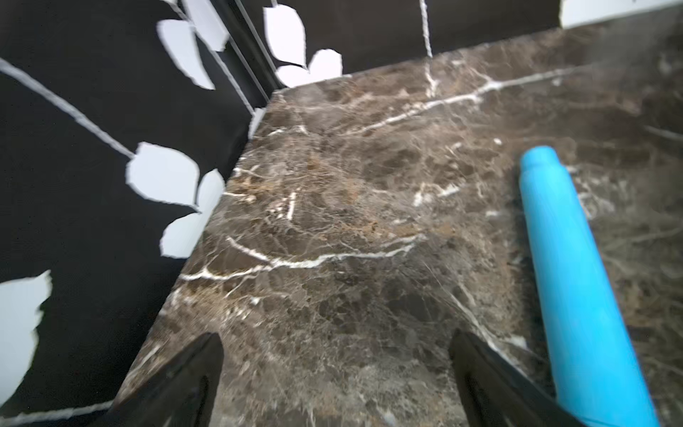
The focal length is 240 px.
Operator: Tell me how far the end effector's fingertips are from the blue cylinder at pixel (x=569, y=277).
Robot: about 14.3 centimeters
